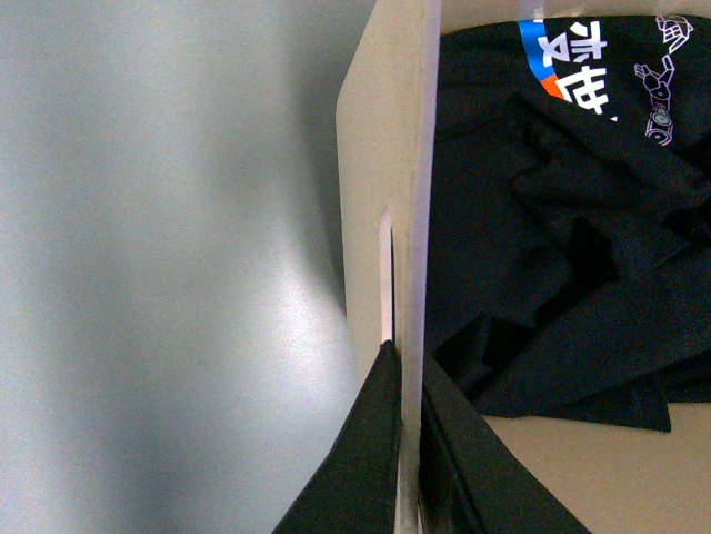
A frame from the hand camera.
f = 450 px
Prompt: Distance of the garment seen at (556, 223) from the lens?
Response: It's 28 centimetres away.

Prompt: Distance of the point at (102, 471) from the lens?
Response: It's 33 centimetres away.

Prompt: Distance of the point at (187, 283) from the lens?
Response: It's 33 centimetres away.

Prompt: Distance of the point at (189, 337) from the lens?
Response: It's 33 centimetres away.

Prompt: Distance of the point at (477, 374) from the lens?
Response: It's 28 centimetres away.

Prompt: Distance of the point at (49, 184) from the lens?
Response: It's 31 centimetres away.

